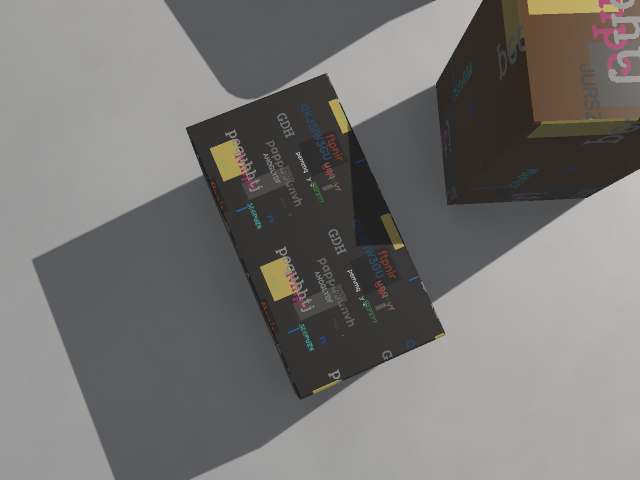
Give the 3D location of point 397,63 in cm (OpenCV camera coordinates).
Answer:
(4.2, -9.7, 40.4)

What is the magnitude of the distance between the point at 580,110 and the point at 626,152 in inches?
2.27

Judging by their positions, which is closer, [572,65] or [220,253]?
[572,65]

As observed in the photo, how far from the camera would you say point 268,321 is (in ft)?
0.982

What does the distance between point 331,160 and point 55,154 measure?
0.160 m

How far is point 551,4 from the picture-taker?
0.885 ft

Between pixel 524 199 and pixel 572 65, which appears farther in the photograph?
pixel 524 199

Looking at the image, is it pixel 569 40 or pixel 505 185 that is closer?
pixel 569 40

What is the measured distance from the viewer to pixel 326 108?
0.316m

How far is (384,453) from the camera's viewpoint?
36.8 centimetres

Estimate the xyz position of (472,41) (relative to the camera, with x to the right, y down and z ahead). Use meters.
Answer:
(0.068, -0.089, 0.329)

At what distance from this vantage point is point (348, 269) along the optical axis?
30.5 cm

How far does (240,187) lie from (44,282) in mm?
132

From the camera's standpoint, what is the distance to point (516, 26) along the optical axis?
0.272m

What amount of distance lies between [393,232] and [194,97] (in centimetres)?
14.9

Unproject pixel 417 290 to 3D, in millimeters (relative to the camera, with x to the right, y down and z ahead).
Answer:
(40, 21, 305)

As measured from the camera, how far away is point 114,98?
39.1cm

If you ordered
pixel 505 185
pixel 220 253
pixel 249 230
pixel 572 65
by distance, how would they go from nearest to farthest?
pixel 572 65, pixel 249 230, pixel 505 185, pixel 220 253

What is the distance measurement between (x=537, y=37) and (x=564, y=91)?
2.2 cm

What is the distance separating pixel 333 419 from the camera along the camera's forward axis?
1.213 ft

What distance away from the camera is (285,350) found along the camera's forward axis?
0.976ft

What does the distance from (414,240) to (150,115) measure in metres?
0.154

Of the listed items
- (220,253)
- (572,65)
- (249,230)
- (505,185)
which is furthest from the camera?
(220,253)
